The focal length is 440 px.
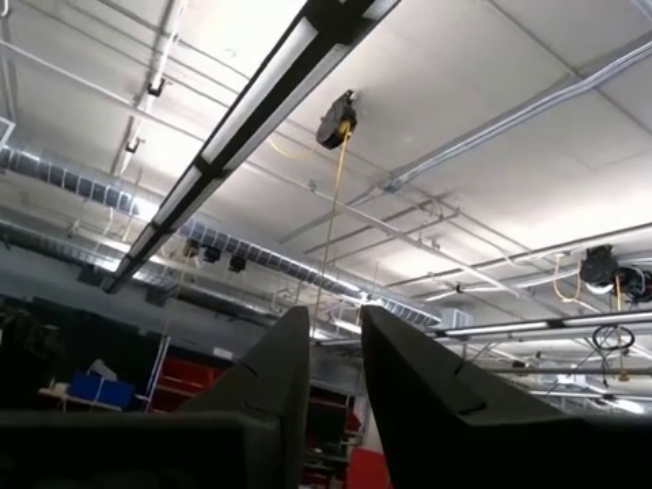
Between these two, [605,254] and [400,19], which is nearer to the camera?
[400,19]

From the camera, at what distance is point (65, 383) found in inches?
130.82

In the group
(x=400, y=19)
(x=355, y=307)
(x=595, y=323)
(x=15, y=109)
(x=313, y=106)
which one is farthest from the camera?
(x=355, y=307)

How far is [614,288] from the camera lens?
12.250 feet

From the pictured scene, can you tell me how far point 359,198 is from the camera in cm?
358.6

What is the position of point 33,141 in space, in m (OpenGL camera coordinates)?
(-2.220, 0.779, -3.135)

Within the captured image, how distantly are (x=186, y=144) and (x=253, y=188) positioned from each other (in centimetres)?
70.0

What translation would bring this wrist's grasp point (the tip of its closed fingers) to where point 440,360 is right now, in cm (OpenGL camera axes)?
(1.8, -0.1, 3.4)

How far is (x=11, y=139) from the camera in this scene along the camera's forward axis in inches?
119.59

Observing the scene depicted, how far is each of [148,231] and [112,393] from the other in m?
1.36

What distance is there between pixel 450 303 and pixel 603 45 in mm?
3325

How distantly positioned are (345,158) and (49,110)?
2172 mm

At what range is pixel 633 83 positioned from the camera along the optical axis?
2293mm

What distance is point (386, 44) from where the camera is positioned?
226.3 centimetres

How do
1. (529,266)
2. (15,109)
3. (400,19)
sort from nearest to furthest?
(400,19) < (15,109) < (529,266)

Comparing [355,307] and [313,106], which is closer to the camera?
[313,106]

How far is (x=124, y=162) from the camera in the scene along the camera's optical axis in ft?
11.19

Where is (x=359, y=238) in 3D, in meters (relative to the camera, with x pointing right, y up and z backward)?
(0.300, 0.057, -4.142)

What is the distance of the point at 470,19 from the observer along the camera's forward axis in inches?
82.24

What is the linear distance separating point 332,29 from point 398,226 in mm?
2653

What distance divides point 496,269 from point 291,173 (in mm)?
2174

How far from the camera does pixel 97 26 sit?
2.33 meters

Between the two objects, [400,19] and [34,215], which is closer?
[400,19]

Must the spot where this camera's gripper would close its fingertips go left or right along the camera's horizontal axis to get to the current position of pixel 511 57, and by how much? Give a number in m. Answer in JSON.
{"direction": "right", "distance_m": 0.911}

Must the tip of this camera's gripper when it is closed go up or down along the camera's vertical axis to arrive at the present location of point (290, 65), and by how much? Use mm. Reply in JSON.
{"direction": "up", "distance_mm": 615}

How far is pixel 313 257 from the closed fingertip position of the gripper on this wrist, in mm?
4379

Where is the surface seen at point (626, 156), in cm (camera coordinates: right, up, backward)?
(178.2, 52.1, -274.1)
